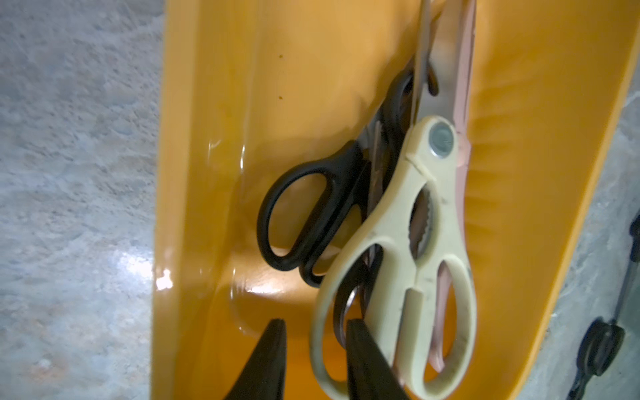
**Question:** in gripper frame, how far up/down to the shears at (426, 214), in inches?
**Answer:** up 1.5

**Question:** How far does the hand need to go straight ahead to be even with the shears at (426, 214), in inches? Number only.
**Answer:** 1.1

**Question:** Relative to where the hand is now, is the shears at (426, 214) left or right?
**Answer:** right

